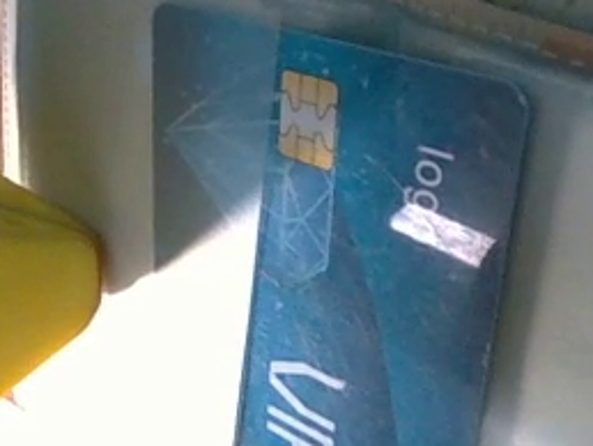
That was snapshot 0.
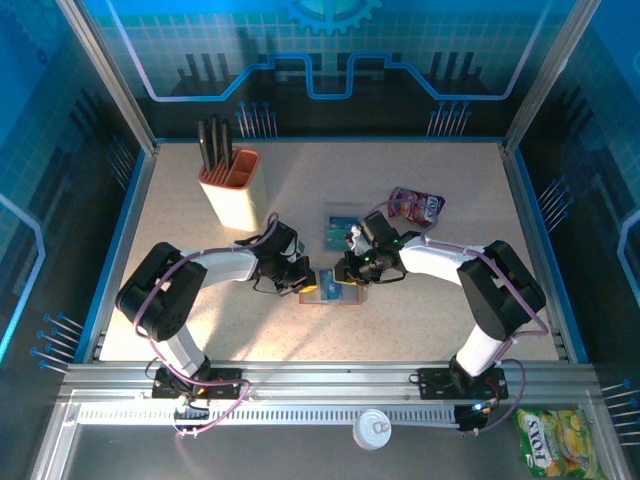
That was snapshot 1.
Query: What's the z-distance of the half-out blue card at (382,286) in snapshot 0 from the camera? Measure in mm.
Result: 110 mm
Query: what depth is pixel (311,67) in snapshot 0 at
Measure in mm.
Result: 108 mm
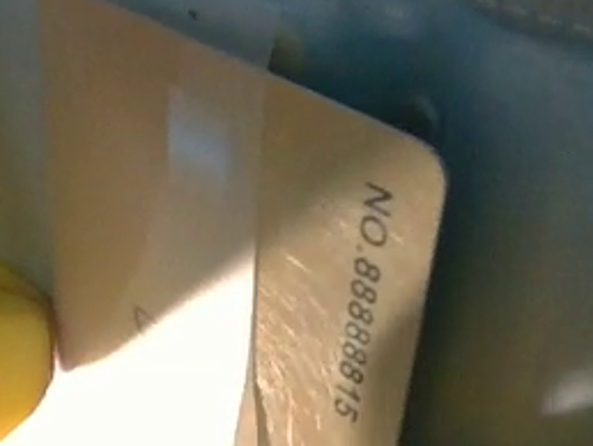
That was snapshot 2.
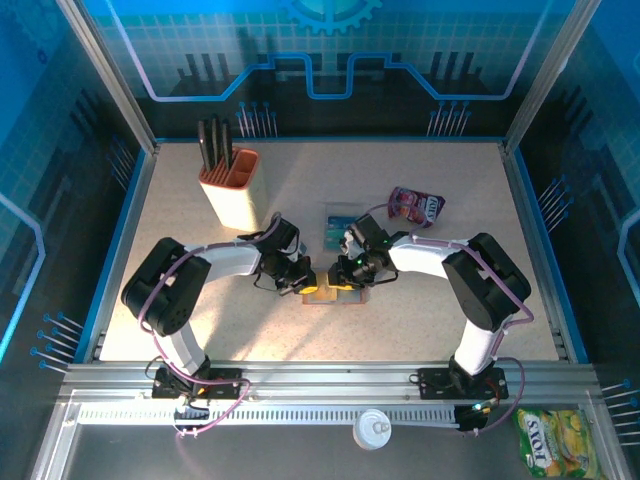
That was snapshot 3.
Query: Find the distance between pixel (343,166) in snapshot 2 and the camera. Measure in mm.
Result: 82 mm
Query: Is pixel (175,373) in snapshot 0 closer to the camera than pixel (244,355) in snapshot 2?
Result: no
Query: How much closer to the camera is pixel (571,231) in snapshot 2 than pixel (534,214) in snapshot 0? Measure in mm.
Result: 20 mm
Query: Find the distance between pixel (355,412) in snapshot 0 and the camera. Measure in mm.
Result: 119 mm
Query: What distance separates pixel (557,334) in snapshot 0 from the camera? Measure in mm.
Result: 98 mm
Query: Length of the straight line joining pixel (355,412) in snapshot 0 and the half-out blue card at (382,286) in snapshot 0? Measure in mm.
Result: 19 mm
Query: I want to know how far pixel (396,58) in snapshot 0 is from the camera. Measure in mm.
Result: 101 mm
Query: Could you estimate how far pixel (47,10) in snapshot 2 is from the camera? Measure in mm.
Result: 102 mm
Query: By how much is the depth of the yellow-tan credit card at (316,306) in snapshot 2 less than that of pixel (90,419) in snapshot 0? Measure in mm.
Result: 78 mm
